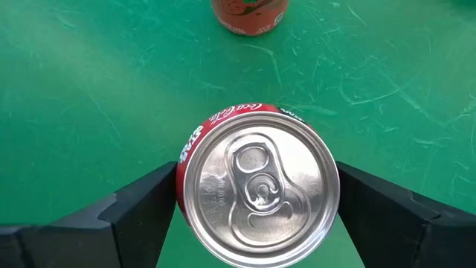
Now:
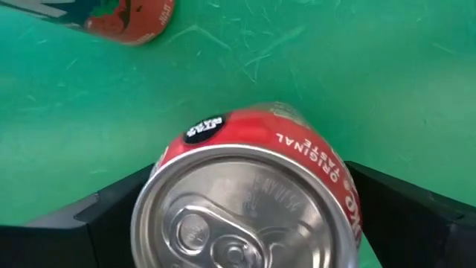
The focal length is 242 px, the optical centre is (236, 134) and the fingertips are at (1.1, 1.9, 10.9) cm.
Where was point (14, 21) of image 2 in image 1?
out of view
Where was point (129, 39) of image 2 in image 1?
[229, 22]
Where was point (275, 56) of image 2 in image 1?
[304, 115]
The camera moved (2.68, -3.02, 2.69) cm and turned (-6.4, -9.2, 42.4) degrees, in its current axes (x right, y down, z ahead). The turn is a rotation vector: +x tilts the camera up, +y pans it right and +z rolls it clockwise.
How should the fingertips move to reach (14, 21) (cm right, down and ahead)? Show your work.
Match in image 1: out of view, so can't triangulate
Estimated depth ≈ 20.2 cm
Right of the camera ≈ -18.7 cm
Down from the camera ≈ -9.5 cm
Offset = (right, down, depth) − fingertips = (-18.7, -9.5, 20.2) − (1.1, 1.9, 10.9) = (-19.8, -11.4, 9.3) cm
Would closing now pinch that exact spot? no
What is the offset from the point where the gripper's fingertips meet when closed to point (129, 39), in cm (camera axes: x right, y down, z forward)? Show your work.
Match in image 1: (229, 22)
Lens distortion: small
Without the rotation = (229, 22) rotated by (6.4, 9.2, -42.4) degrees = (179, 14)
Disparity in x = 179 − 129 = 50 px
Pixels from centre = 179 − 236 = -57 px
Depth = (focal length × move right − pixels from centre × move ahead) ÷ disparity = (242 × 2.68 − (-57) × 2.69) ÷ 50 = (648.56 − (-153.33)) ÷ 50 = 801.89 ÷ 50 = 16.0 cm
Right of the camera = (x − centre x) × depth ÷ focal length = (129 − 236) × 16.0 ÷ 242 = -7.1 cm
Down from the camera = (y − centre y) × depth ÷ focal length = (39 − 134) × 16.0 ÷ 242 = -6.3 cm
Offset = (right, down, depth) − fingertips = (-7.1, -6.3, 16.0) − (1.1, 1.9, 10.9) = (-8.2, -8.2, 5.1) cm
Would closing now pinch that exact spot? no
